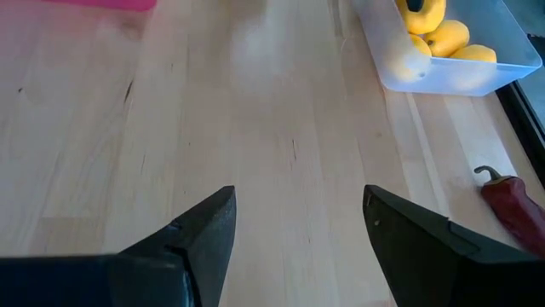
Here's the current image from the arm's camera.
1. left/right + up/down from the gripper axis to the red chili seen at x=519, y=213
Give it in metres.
0.240 metres to the right, 0.100 metres down
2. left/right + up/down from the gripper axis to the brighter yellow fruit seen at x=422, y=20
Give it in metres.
0.167 metres to the right, 0.087 metres up
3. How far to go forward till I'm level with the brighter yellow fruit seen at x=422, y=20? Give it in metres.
0.262 metres
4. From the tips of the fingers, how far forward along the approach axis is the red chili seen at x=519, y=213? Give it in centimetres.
14.3 centimetres
